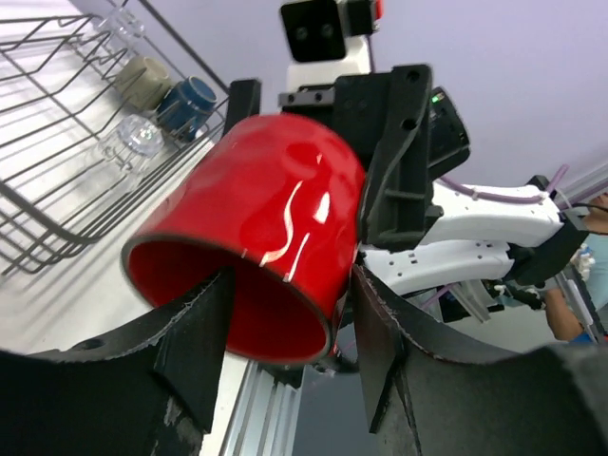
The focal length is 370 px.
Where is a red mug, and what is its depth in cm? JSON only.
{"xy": [267, 206], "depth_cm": 13.3}
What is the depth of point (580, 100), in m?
0.629
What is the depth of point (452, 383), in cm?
5.7
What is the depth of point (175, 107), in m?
0.531
